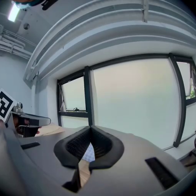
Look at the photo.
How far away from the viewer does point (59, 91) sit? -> 51.1 in
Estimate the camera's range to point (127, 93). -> 34.4 in
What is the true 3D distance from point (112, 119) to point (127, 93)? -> 18.8 in
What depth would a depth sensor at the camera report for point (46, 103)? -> 40.7 in
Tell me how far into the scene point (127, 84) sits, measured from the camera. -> 34.5 in
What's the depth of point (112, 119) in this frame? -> 36.4 in
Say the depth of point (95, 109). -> 40.4 in
